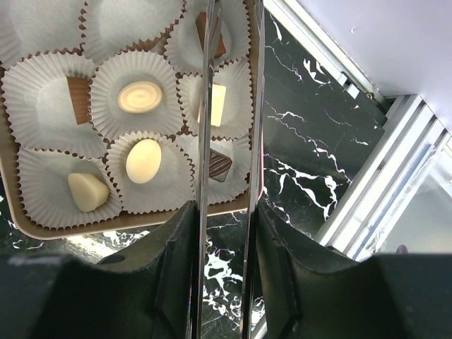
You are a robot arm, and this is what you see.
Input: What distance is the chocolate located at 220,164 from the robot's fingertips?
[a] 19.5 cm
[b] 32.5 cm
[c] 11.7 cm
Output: c
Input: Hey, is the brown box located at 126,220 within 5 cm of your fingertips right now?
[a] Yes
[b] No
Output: b
